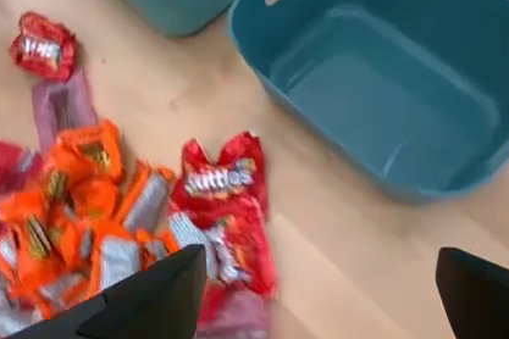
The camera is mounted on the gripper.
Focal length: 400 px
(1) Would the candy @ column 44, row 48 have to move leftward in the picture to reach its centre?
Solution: no
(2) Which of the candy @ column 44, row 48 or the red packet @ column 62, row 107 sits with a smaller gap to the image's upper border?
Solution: the candy
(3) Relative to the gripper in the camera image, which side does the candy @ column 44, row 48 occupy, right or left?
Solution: left
